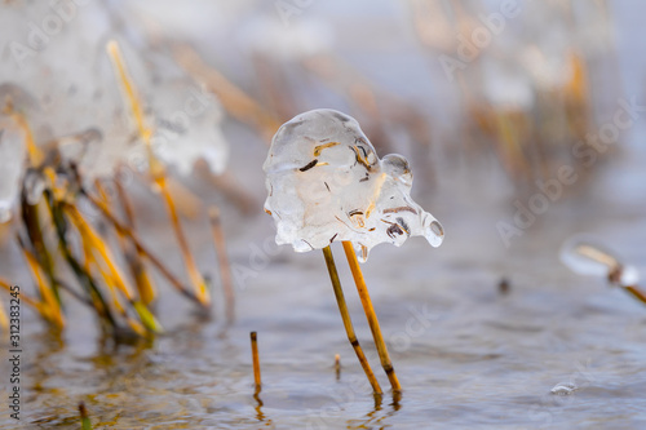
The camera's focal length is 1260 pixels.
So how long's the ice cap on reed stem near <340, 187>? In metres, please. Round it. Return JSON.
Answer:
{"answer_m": 0.09}
